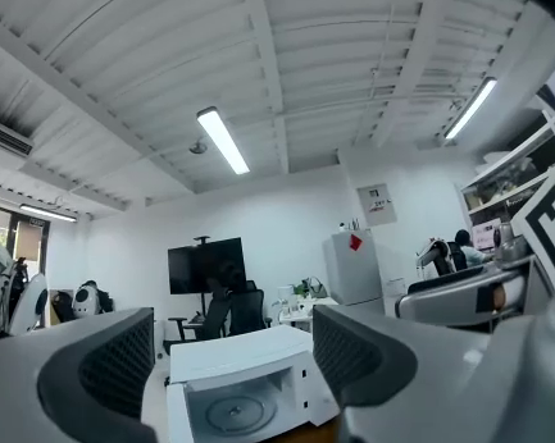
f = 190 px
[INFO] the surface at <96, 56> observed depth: 0.88 m.
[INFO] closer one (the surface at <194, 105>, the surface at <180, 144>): The surface at <194, 105>.
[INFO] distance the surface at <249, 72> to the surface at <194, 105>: 0.69 m.
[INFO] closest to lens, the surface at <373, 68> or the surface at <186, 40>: The surface at <186, 40>.
